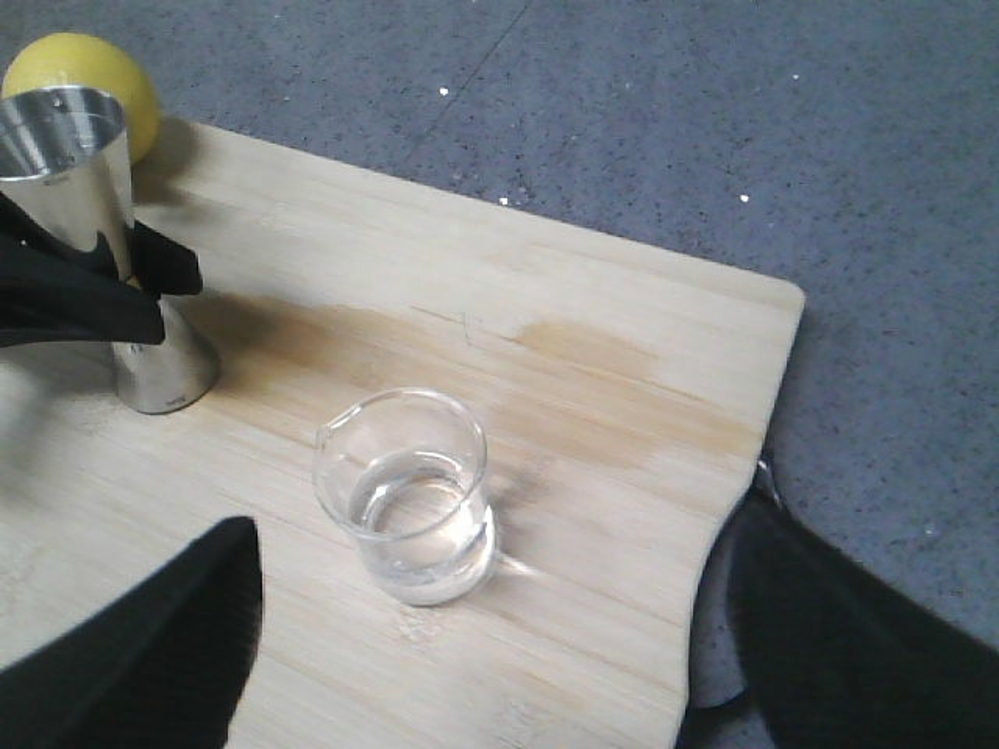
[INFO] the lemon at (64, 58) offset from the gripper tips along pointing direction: 27.1 cm.
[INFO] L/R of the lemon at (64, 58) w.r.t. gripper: Left.
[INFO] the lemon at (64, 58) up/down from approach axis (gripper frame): 7.5 cm up.
